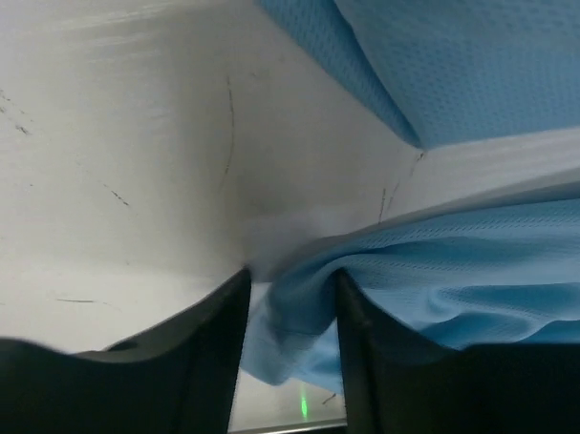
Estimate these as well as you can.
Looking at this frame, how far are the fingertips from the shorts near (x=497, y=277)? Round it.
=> About 0.08 meters straight-line.
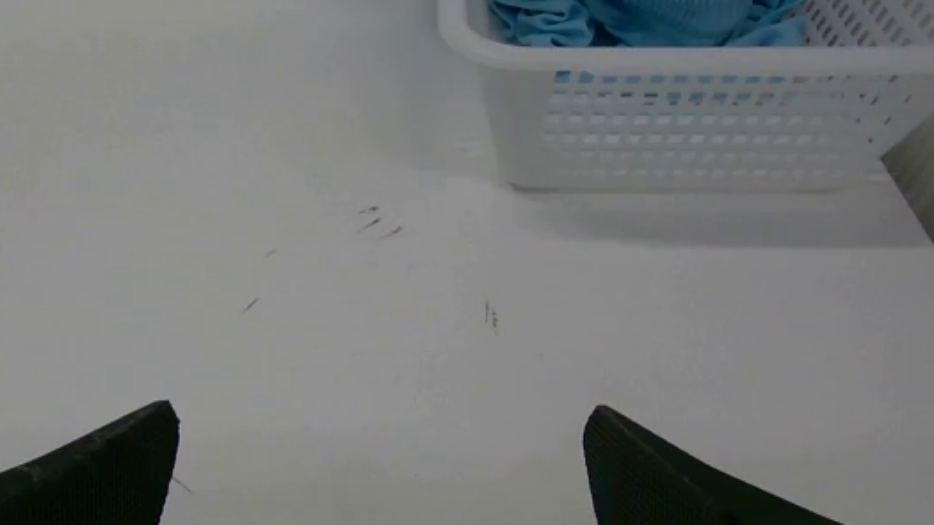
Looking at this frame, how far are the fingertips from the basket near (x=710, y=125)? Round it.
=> About 0.26 meters straight-line.
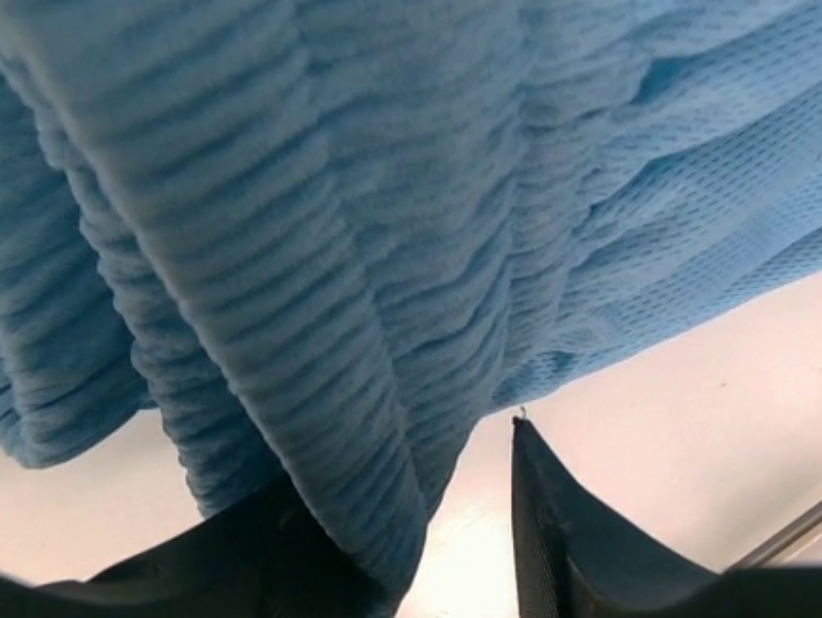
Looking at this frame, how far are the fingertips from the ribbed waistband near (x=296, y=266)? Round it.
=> About 0.08 meters straight-line.
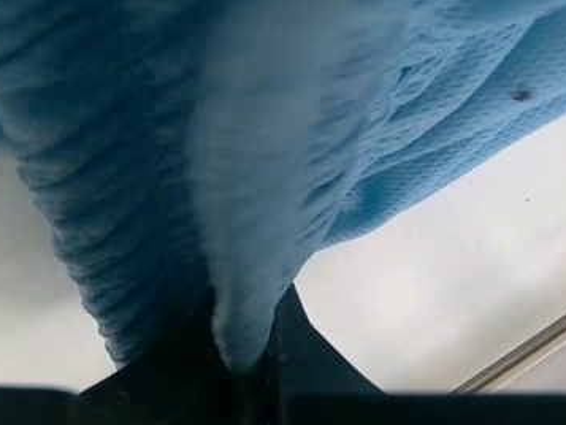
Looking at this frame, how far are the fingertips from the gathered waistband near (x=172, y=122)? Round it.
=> About 0.06 meters straight-line.
